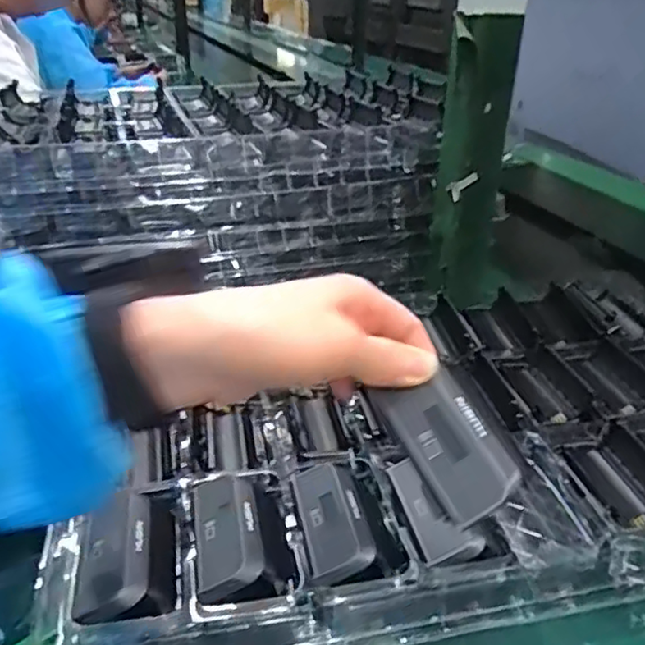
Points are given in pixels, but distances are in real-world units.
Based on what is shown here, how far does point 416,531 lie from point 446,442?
0.327ft

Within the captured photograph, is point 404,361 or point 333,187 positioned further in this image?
point 333,187

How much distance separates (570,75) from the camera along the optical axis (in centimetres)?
95.9

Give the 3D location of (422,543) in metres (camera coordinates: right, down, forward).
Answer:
(0.055, 0.122, 0.343)

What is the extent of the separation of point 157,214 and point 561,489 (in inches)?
15.30

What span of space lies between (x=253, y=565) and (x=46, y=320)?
167 mm

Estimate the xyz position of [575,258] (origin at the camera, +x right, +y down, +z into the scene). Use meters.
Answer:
(0.382, -0.096, 0.941)

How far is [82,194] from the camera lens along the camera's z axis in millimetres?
507

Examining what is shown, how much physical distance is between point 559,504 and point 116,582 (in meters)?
0.266

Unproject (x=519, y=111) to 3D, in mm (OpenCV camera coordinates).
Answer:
(315, -338, 997)

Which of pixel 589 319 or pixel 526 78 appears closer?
pixel 589 319

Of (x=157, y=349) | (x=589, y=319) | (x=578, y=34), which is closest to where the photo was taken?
(x=157, y=349)

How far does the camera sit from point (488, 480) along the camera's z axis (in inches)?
10.39

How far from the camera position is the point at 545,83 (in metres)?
0.976

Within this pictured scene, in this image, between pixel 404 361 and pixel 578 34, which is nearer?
pixel 404 361

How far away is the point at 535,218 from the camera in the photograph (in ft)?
3.121

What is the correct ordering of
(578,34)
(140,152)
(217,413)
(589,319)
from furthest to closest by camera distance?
(578,34) → (589,319) → (140,152) → (217,413)

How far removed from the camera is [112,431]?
0.840 ft

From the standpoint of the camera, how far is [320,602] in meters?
0.319

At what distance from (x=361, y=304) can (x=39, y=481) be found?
154 mm

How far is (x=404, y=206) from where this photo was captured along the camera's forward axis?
2.048 feet

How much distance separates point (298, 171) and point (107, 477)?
1.147 ft

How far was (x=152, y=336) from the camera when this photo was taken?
0.239m
